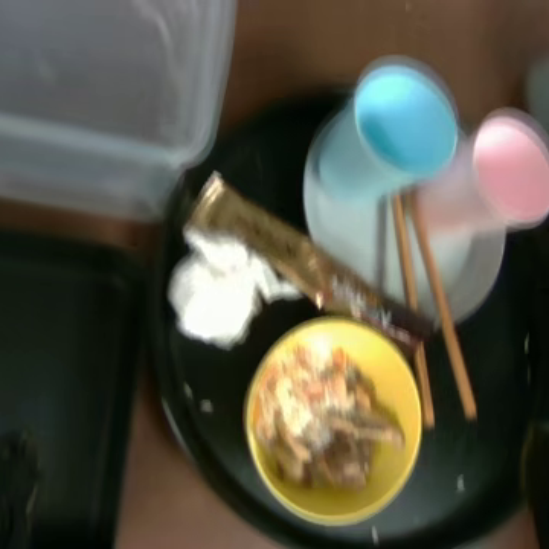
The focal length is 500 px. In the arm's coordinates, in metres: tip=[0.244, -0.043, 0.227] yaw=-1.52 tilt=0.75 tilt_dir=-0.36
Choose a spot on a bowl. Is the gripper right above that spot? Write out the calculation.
Bowl: at (325, 505)
Where the gripper would land: (148, 405)
Offset right in the image ≈ 0.107 m
Offset up in the image ≈ -0.059 m
Image right, in the arm's axes = (cos(yaw), sin(yaw)) = (cos(-1.52), sin(-1.52)) = (0.051, -0.999)
Image up, in the arm's axes = (-sin(yaw), cos(yaw)) = (0.999, 0.051)
Move = offset right × image right + offset up × image up = 0.107 × (0.051, -0.999) + (-0.059) × (0.999, 0.051) = (-0.053, -0.110) m
Goal = tip + move = (0.244, -0.043) + (-0.053, -0.110) = (0.191, -0.153) m
Length of the move = √((-0.053)² + (-0.110)²) = 0.122 m
Lined up (within 0.02 m)? 0.122 ≥ 0.02, so no
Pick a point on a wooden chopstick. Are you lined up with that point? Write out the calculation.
Wooden chopstick: at (407, 267)
Where the gripper would land: (148, 405)
Offset right in the image ≈ 0.195 m
Offset up in the image ≈ 0.108 m
Image right, in the arm's axes = (cos(yaw), sin(yaw)) = (cos(-1.52), sin(-1.52)) = (0.051, -0.999)
Image up, in the arm's axes = (-sin(yaw), cos(yaw)) = (0.999, 0.051)
Move = offset right × image right + offset up × image up = 0.195 × (0.051, -0.999) + 0.108 × (0.999, 0.051) = (0.118, -0.189) m
Goal = tip + move = (0.244, -0.043) + (0.118, -0.189) = (0.362, -0.232) m
Length of the move = √(0.118² + (-0.189)²) = 0.223 m
Lined up (within 0.02 m)? 0.223 ≥ 0.02, so no
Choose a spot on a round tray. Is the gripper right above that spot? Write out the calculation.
Round tray: at (458, 497)
Where the gripper would land: (148, 405)
Offset right in the image ≈ 0.236 m
Offset up in the image ≈ -0.069 m
Image right, in the arm's axes = (cos(yaw), sin(yaw)) = (cos(-1.52), sin(-1.52)) = (0.051, -0.999)
Image up, in the arm's axes = (-sin(yaw), cos(yaw)) = (0.999, 0.051)
Move = offset right × image right + offset up × image up = 0.236 × (0.051, -0.999) + (-0.069) × (0.999, 0.051) = (-0.057, -0.239) m
Goal = tip + move = (0.244, -0.043) + (-0.057, -0.239) = (0.187, -0.282) m
Length of the move = √((-0.057)² + (-0.239)²) = 0.246 m
Lined up (within 0.02 m)? 0.246 ≥ 0.02, so no
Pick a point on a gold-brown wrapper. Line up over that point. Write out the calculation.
Gold-brown wrapper: at (227, 214)
Where the gripper would land: (148, 405)
Offset right in the image ≈ 0.043 m
Offset up in the image ≈ 0.130 m
Image right, in the arm's axes = (cos(yaw), sin(yaw)) = (cos(-1.52), sin(-1.52)) = (0.051, -0.999)
Image up, in the arm's axes = (-sin(yaw), cos(yaw)) = (0.999, 0.051)
Move = offset right × image right + offset up × image up = 0.043 × (0.051, -0.999) + 0.130 × (0.999, 0.051) = (0.132, -0.036) m
Goal = tip + move = (0.244, -0.043) + (0.132, -0.036) = (0.376, -0.079) m
Length of the move = √(0.132² + (-0.036)²) = 0.137 m
Lined up to begin with (within 0.02 m)? 0.137 ≥ 0.02, so no
